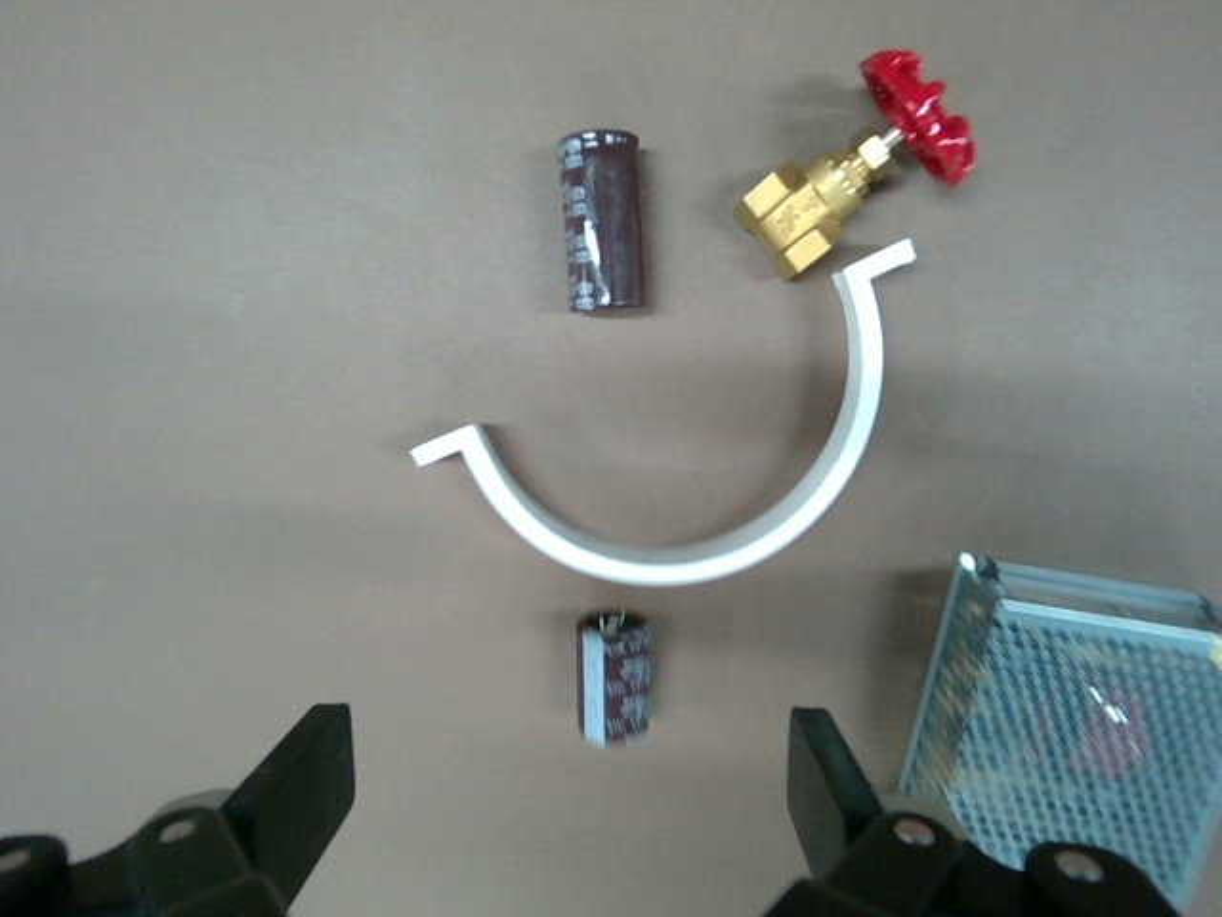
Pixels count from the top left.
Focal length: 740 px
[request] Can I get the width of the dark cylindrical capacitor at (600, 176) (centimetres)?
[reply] 2.7
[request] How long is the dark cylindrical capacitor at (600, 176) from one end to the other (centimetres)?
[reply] 6.1
